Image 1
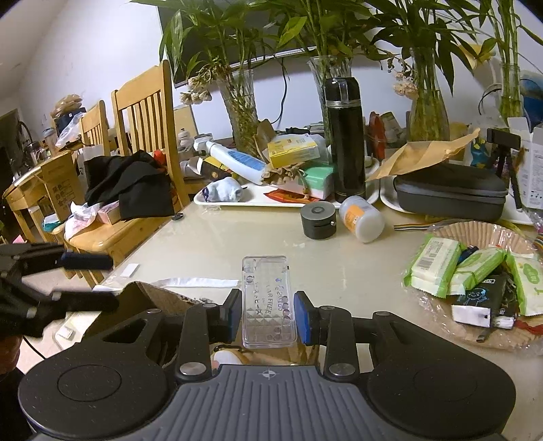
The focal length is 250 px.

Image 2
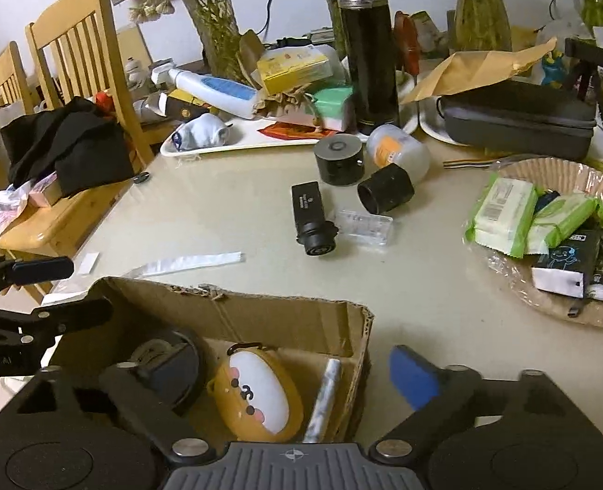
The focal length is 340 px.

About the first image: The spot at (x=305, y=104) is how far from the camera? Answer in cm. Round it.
105 cm
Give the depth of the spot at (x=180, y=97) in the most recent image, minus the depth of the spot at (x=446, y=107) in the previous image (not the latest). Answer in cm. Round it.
-17 cm
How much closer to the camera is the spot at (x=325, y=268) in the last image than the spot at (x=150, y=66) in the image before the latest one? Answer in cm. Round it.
80 cm
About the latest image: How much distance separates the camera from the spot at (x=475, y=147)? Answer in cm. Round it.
42 cm
